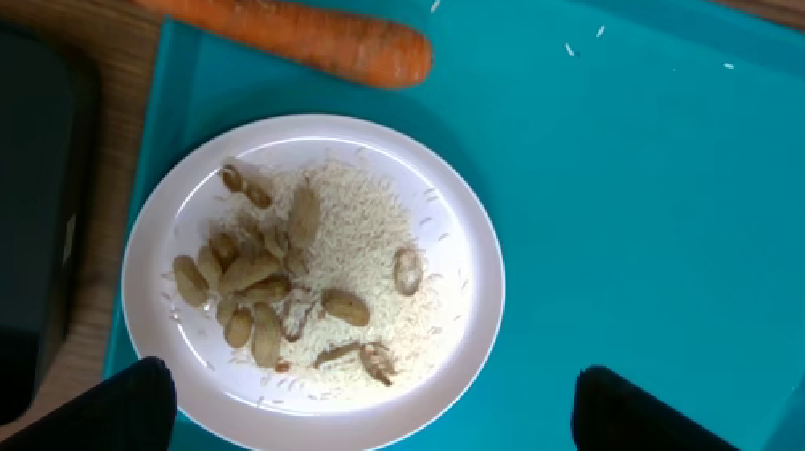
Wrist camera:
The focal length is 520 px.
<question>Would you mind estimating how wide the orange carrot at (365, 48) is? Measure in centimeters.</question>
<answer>~2.1 cm.</answer>
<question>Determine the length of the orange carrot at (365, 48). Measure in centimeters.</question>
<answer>~12.0 cm.</answer>
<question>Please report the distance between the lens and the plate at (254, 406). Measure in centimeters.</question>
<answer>~28.7 cm.</answer>
